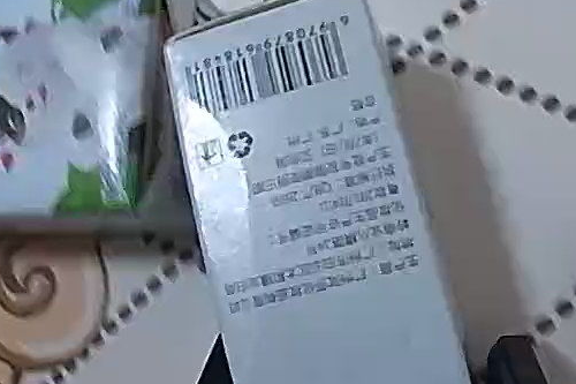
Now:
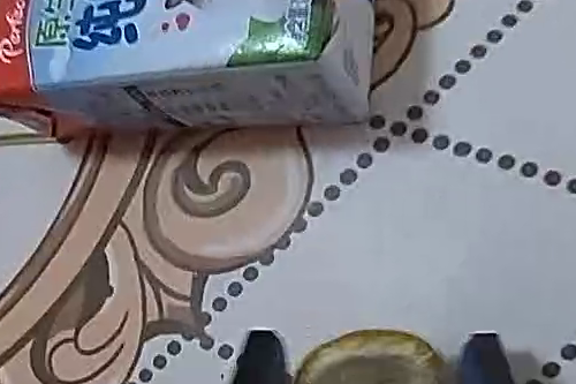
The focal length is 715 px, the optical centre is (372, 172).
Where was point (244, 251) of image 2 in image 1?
[52, 356]
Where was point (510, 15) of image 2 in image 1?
hidden
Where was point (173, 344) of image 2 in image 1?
out of view
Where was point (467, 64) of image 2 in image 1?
hidden
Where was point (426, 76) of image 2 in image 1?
hidden
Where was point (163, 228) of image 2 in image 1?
out of view
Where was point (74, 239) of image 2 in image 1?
out of view
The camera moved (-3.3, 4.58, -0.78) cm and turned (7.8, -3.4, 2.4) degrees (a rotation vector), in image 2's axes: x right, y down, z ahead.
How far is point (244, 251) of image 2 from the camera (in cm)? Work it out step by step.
Match in image 1: (52, 356)
Lens distortion: too large to triangulate
Estimated depth ≈ 14.7 cm
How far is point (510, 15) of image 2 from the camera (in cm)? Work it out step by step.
Match in image 1: hidden, so can't triangulate
Estimated depth ≈ 14.5 cm
